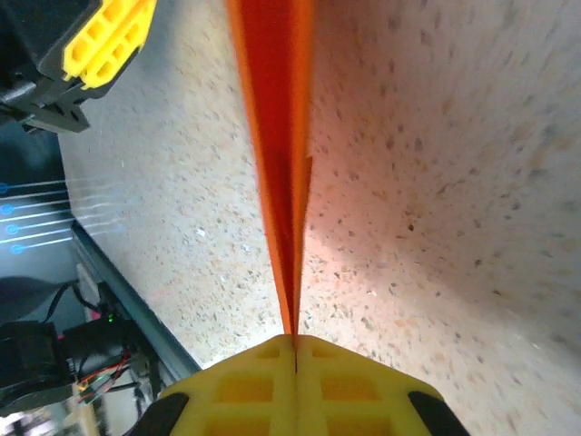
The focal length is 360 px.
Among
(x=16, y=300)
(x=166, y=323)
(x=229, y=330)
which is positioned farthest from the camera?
(x=16, y=300)

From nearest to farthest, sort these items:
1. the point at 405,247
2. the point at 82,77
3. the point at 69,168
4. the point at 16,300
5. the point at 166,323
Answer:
the point at 405,247 → the point at 82,77 → the point at 166,323 → the point at 69,168 → the point at 16,300

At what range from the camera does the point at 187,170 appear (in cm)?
22.9

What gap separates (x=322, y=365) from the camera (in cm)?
7.3

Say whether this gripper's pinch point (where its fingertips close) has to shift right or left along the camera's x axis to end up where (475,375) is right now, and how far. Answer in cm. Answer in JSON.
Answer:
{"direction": "right", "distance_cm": 5.4}

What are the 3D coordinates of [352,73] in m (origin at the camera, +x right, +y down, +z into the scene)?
(0.020, -0.049, 0.118)

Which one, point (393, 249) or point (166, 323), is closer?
point (393, 249)

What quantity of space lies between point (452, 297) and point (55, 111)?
0.199m

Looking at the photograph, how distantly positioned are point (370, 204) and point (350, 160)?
1.7 centimetres

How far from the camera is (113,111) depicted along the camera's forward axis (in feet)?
1.059

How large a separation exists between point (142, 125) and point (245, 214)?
14.5 cm

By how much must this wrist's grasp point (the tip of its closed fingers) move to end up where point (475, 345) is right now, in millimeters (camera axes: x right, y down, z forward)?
(53, 2, 11)

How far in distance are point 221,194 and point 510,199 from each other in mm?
148

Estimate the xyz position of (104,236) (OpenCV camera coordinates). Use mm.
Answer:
(-240, 19, 453)

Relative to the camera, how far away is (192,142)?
0.215 metres

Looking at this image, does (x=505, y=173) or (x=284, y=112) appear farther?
(x=284, y=112)

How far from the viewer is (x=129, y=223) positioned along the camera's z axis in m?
0.354

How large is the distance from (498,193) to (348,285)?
0.216 feet

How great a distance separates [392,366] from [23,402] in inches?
15.30

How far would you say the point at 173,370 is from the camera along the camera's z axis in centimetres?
33.8

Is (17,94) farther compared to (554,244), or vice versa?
(17,94)

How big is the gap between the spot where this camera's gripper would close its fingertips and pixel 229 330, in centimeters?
14.6

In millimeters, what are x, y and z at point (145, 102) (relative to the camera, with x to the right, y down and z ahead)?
(-107, -88, 260)

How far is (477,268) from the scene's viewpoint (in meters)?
0.099

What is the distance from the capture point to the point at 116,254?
424 millimetres

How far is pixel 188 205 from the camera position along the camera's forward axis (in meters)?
0.238

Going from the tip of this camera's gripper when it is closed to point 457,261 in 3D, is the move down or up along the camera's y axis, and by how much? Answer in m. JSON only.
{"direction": "up", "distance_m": 0.023}
